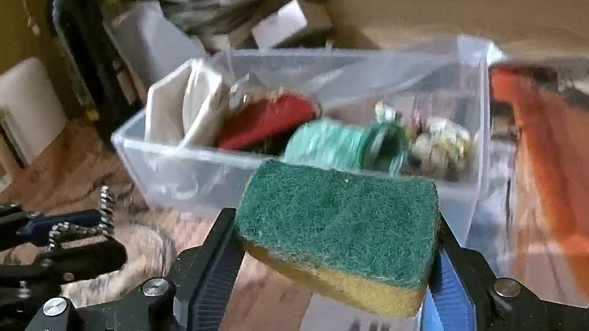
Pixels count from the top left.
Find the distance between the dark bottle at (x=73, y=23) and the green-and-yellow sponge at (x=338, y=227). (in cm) 40.0 centimetres.
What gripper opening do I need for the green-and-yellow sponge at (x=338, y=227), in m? 0.041 metres.
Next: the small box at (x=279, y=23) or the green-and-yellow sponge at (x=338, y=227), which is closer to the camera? The green-and-yellow sponge.
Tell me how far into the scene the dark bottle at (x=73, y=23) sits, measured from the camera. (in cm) 32.3 centimetres.
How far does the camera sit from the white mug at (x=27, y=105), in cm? 32.7 centimetres.
